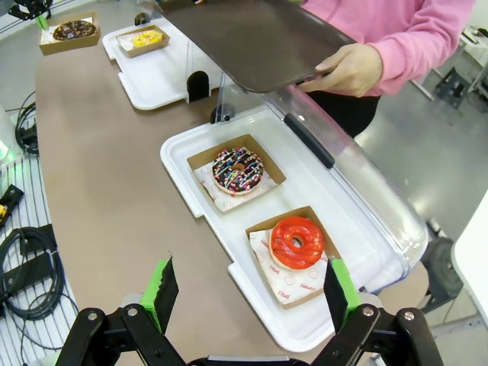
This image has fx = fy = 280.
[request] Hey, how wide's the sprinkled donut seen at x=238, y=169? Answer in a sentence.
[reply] Width-wise, the sprinkled donut seen at x=238, y=169 comes in at 93 mm.
